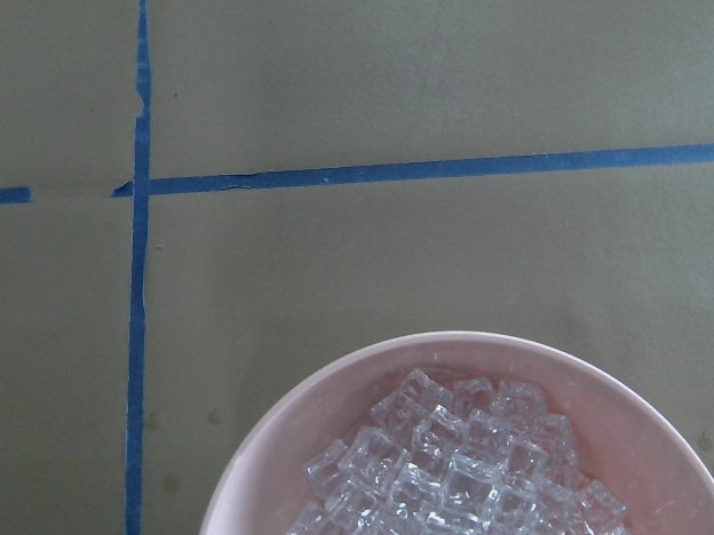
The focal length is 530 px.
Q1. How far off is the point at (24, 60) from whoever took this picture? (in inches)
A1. Roughly 13.5 inches from the viewpoint.

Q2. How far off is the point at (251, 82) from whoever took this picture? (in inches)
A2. Roughly 12.9 inches from the viewpoint.

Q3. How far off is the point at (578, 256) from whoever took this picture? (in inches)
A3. Roughly 11.8 inches from the viewpoint.

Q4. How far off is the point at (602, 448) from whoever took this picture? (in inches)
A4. Roughly 9.5 inches from the viewpoint.

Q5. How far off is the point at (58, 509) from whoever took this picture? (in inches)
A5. Roughly 12.1 inches from the viewpoint.

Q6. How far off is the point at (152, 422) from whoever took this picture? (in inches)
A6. Roughly 12.2 inches from the viewpoint.

